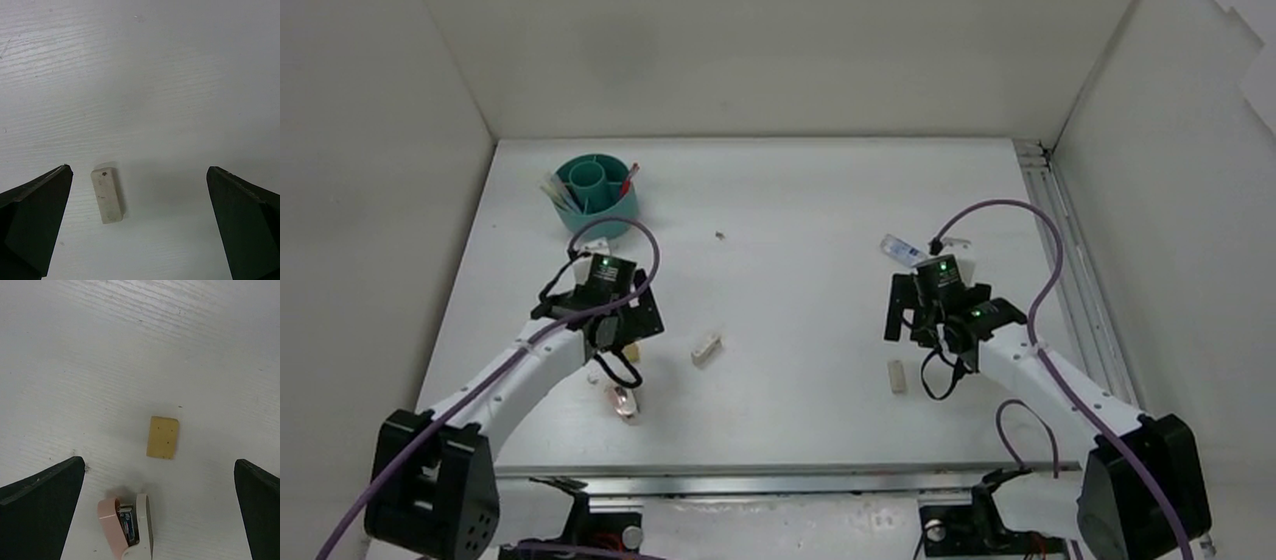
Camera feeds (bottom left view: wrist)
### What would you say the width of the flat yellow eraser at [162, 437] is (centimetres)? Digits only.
2.4

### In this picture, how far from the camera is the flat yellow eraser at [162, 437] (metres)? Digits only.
0.201

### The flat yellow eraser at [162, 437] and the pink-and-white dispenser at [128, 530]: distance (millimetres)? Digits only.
83

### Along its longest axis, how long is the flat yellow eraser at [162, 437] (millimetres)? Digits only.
34

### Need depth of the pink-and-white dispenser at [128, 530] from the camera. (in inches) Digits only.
8.2

